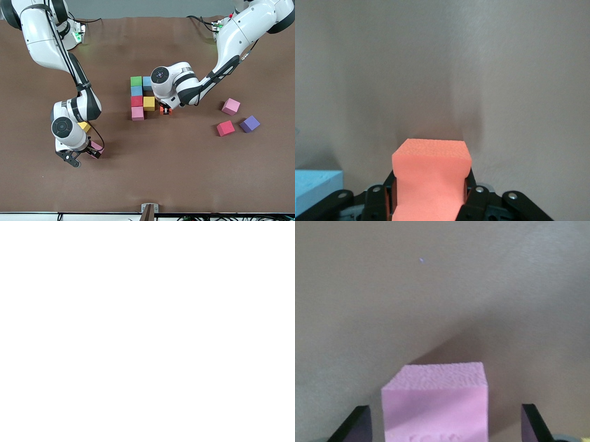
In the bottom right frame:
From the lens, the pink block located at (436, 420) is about 0.155 m away.
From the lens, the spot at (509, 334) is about 0.204 m away.
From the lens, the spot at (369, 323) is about 0.214 m away.
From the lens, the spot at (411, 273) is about 0.207 m away.
